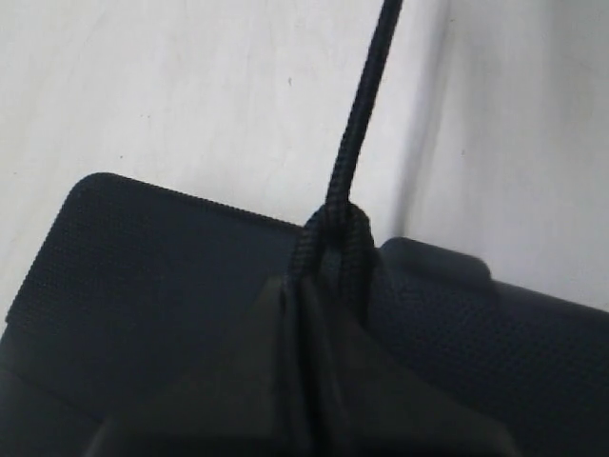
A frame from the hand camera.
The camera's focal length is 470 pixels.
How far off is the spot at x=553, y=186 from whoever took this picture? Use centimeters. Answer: About 17.5 cm
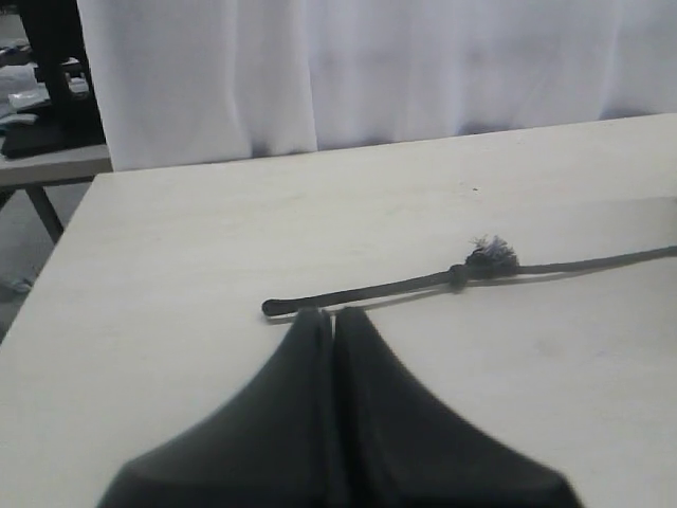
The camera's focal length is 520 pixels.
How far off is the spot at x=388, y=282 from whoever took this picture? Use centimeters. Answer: About 45.8 cm
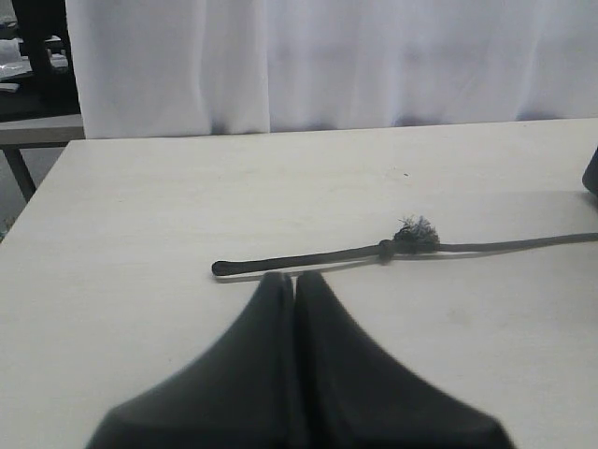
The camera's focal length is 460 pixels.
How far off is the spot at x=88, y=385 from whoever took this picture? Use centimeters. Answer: About 33.1 cm
